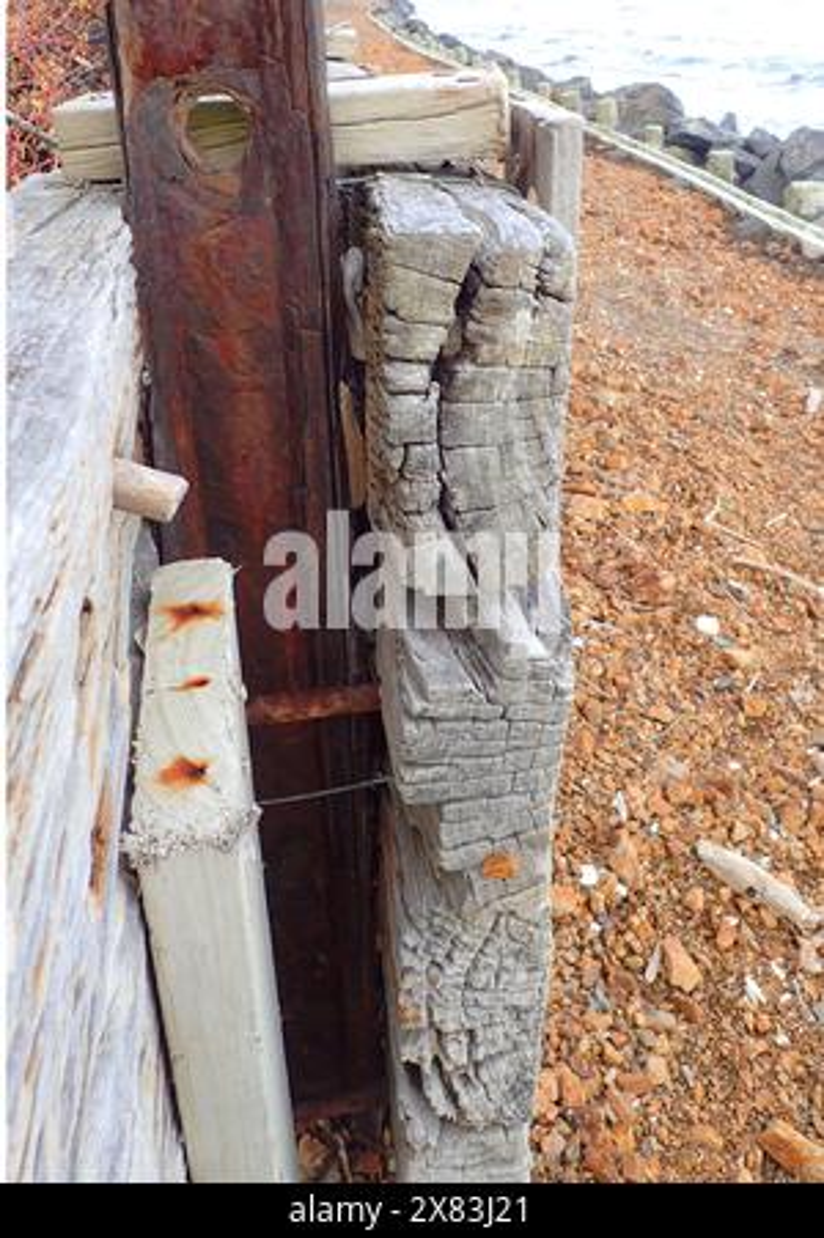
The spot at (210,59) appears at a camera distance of 1.58 metres.
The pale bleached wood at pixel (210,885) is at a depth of 1.43 metres.
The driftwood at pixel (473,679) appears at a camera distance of 1.62 metres.
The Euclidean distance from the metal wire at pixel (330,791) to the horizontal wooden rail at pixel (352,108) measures 0.73 metres.
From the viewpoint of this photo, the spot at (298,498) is 1.77 metres away.
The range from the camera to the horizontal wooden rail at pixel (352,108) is 1.67 metres.
